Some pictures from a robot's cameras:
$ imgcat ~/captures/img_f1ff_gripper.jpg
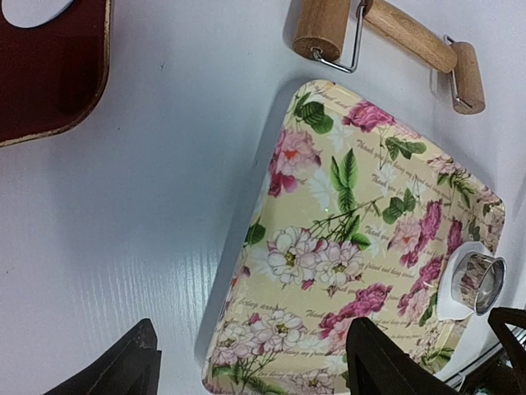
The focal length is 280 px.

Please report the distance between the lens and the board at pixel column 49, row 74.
11.4cm.

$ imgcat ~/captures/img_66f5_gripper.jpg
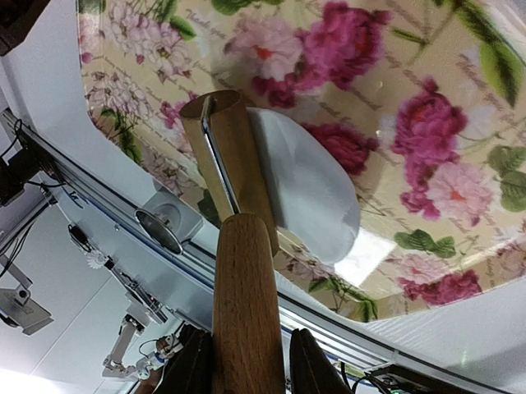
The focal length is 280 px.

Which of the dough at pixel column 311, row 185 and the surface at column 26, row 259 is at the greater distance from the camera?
The surface at column 26, row 259.

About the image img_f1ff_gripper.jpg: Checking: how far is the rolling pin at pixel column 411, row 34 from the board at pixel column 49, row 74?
23.1cm.

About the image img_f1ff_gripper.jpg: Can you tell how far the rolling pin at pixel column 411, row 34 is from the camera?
15.6cm.

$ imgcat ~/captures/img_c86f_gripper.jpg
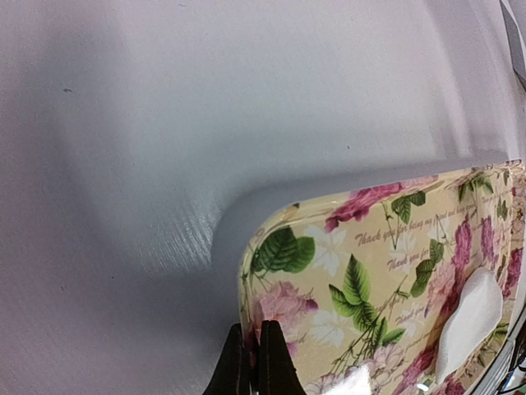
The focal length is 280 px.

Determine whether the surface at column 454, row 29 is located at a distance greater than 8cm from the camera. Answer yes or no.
Yes.

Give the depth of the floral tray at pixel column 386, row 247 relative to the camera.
12.0cm.

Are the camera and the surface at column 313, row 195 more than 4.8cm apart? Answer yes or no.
Yes.

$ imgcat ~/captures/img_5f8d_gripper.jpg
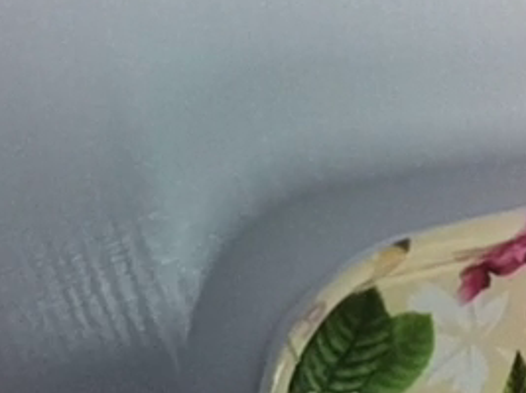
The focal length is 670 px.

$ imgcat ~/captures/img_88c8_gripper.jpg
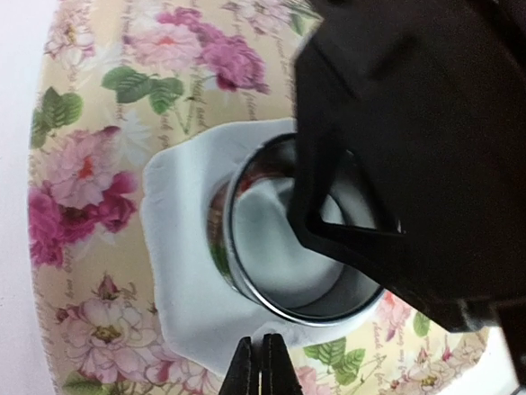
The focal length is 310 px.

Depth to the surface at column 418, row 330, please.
13.4cm.

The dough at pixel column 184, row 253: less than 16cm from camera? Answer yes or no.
Yes.

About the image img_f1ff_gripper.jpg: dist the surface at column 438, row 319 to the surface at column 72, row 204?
33.3cm.

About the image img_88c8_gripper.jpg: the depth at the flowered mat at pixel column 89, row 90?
11.1cm.

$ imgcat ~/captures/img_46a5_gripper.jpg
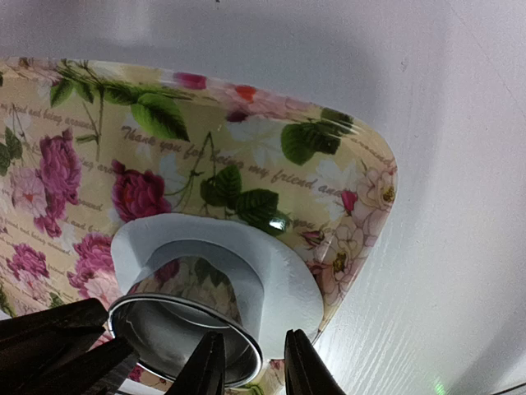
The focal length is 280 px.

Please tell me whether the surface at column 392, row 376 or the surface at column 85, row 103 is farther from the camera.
The surface at column 392, row 376.

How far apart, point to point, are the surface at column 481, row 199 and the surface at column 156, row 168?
14.3cm.

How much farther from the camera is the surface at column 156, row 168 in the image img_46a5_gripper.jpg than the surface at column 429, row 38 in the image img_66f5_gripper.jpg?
3.5cm.

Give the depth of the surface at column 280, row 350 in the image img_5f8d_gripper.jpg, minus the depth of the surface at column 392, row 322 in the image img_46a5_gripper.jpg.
-4.4cm.

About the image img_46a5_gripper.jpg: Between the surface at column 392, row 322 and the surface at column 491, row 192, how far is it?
8.8cm.

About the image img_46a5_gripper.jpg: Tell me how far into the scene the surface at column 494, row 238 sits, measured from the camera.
10.7cm.

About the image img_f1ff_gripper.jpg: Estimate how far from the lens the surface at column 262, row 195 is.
15.9cm.

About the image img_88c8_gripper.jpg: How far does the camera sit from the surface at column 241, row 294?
10.7cm.

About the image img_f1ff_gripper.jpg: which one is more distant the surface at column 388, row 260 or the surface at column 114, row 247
The surface at column 388, row 260.

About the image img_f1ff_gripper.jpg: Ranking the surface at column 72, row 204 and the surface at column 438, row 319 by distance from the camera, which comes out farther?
The surface at column 438, row 319.

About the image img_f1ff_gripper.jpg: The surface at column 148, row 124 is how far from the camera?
13.9cm.

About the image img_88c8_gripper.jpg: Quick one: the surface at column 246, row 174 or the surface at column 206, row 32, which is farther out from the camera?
The surface at column 206, row 32.

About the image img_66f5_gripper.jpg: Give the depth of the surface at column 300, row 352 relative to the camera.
7.8cm.

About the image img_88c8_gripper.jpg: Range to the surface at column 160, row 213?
10.7cm.

